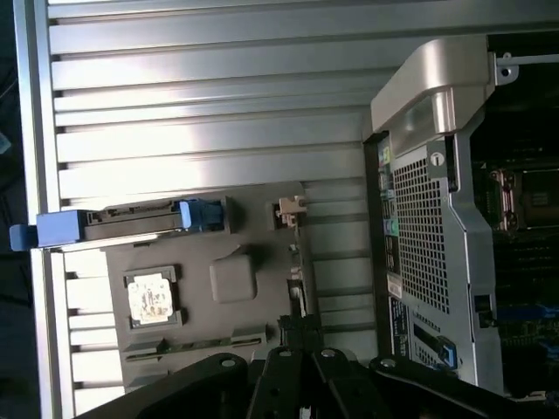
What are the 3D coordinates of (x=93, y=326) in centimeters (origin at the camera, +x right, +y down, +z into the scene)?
(-20.1, 12.3, 37.0)

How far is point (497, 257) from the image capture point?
355 mm

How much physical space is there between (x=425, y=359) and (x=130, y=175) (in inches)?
13.87

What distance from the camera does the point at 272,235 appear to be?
36.4 centimetres

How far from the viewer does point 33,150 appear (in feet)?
1.218

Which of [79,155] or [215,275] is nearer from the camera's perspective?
[215,275]

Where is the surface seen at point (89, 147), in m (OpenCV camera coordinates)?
(-0.206, -0.073, 0.372)

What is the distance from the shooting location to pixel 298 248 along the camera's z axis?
0.961ft

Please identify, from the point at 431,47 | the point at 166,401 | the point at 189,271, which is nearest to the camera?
the point at 166,401

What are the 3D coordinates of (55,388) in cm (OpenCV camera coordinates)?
(-24.2, 18.9, 36.9)

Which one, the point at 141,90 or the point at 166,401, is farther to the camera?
the point at 141,90

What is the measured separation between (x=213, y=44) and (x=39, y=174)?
238 millimetres

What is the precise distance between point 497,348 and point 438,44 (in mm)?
189

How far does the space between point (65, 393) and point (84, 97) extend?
0.323 m

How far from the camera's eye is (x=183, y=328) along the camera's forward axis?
361 mm

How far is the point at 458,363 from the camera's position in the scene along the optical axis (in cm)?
22.2

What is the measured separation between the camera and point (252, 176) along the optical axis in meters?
0.372

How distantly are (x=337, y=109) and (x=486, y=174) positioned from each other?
0.560 ft

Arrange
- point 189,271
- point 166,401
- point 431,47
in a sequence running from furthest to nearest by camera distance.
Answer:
point 189,271
point 431,47
point 166,401

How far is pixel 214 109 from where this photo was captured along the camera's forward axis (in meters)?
0.373

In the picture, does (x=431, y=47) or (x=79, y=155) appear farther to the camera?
(x=79, y=155)

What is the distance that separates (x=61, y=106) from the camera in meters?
0.373

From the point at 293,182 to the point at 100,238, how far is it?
205 mm
